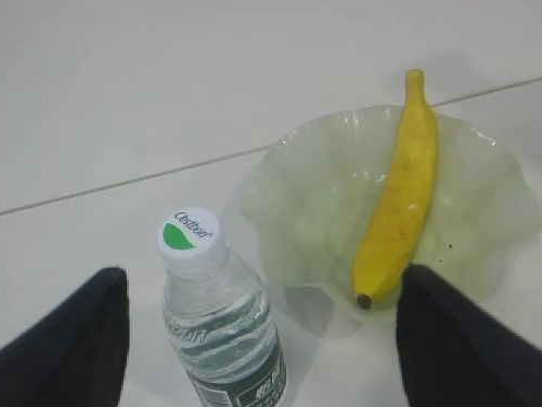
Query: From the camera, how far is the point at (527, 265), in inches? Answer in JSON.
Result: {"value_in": 17}
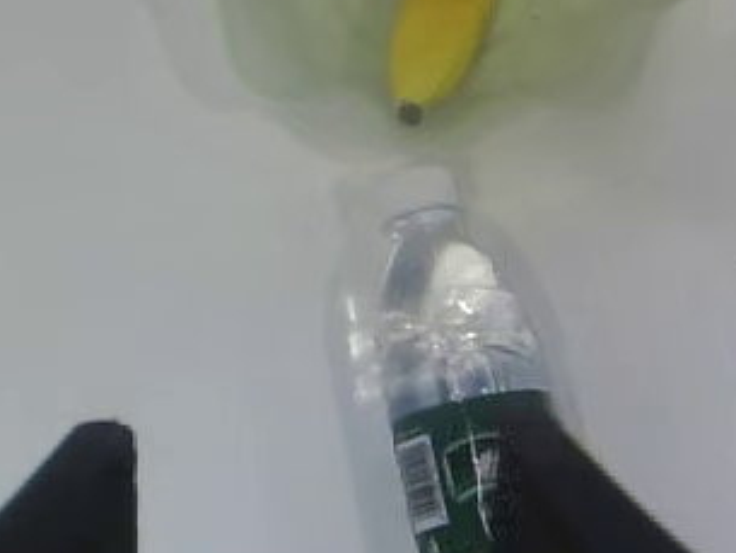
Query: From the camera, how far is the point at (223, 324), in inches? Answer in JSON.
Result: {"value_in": 19}
